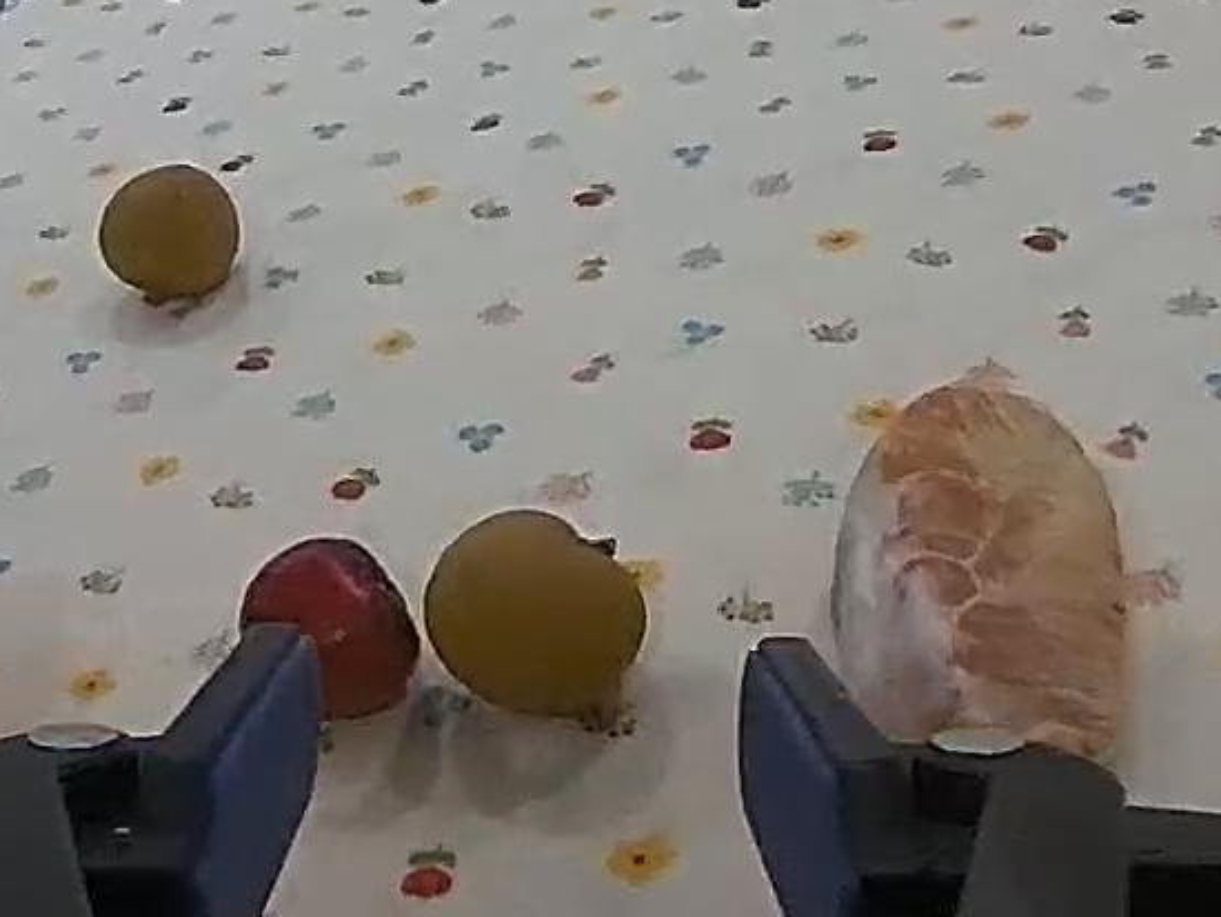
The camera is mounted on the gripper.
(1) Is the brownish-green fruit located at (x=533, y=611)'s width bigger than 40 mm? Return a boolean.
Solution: False
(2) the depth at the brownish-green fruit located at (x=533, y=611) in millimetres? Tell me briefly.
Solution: Somewhere near 207 mm.
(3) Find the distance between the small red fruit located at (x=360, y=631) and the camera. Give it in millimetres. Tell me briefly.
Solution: Around 213 mm.
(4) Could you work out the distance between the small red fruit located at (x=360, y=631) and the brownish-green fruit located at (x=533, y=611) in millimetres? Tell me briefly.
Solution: Estimated: 23 mm.
